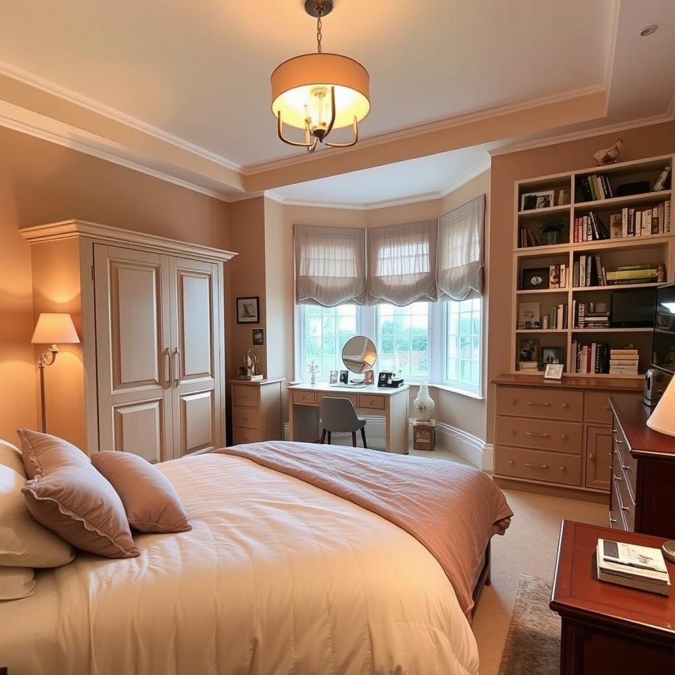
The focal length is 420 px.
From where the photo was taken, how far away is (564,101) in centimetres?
301

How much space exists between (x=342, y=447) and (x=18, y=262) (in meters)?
2.55

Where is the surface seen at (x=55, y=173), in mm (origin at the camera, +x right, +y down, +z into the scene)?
(-2072, -1204, 3064)

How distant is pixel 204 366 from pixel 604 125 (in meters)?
3.66

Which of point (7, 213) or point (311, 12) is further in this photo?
point (7, 213)

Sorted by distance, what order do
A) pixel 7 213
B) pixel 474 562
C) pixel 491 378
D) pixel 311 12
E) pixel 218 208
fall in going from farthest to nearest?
1. pixel 218 208
2. pixel 491 378
3. pixel 7 213
4. pixel 311 12
5. pixel 474 562

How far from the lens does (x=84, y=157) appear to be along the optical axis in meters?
3.24

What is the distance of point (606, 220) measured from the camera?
3.20 meters

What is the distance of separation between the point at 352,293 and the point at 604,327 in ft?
8.58

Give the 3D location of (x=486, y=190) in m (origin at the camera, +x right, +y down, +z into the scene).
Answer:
(1.36, -1.34, 3.80)

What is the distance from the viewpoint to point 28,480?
1.38 m

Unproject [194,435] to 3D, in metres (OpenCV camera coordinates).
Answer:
(-1.22, 0.83, 3.55)

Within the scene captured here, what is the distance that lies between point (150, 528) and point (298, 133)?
323 centimetres

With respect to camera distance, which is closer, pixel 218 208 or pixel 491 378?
pixel 491 378

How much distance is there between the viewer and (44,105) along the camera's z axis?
2.84 m

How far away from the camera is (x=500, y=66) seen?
2.66 m

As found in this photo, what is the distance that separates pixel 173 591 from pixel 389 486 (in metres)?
0.93

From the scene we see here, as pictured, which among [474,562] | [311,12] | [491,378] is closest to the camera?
[474,562]

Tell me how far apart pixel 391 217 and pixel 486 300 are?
1652 mm

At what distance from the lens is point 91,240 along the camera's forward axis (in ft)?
9.00

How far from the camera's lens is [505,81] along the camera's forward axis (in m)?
2.82

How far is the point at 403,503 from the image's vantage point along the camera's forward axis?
160cm

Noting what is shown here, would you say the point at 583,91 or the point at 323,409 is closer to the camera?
the point at 583,91
